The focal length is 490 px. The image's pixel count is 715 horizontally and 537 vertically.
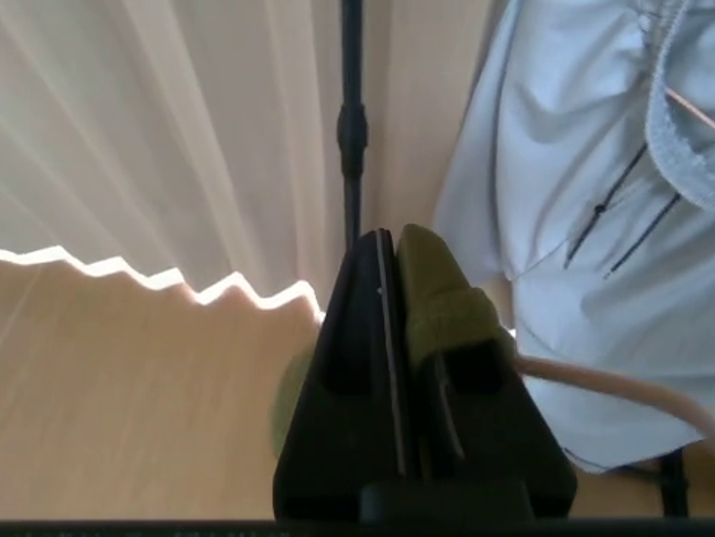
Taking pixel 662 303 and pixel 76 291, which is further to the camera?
pixel 76 291

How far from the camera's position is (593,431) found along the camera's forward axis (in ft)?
2.282

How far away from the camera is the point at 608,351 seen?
0.597m

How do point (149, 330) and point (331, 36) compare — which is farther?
point (149, 330)

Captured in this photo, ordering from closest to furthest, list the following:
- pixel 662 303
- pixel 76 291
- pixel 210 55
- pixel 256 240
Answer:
1. pixel 662 303
2. pixel 210 55
3. pixel 256 240
4. pixel 76 291

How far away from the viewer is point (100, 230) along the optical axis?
111.6 cm

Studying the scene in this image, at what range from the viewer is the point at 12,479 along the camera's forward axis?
1.121m

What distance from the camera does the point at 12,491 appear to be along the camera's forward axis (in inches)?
43.66

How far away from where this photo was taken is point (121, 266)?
1351 millimetres

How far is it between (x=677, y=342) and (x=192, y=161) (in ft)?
2.442

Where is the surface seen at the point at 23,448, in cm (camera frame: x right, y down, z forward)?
(-79.7, 42.9, 115.0)

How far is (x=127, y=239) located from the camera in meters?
1.137

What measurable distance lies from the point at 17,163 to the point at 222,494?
0.807 m

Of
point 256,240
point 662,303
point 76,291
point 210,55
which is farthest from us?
point 76,291

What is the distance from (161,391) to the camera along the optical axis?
3.945 feet

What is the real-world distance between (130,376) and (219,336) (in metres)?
0.239

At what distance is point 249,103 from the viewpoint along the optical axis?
2.324 ft

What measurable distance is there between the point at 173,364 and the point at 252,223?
48.4cm

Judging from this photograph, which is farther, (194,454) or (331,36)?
(194,454)

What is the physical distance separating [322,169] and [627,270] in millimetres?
472

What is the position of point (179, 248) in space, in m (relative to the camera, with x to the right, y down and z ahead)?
(-0.418, -0.049, 1.143)

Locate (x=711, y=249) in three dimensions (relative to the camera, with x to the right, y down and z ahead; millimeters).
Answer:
(308, -16, 418)

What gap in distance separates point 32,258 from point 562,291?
1.360 meters
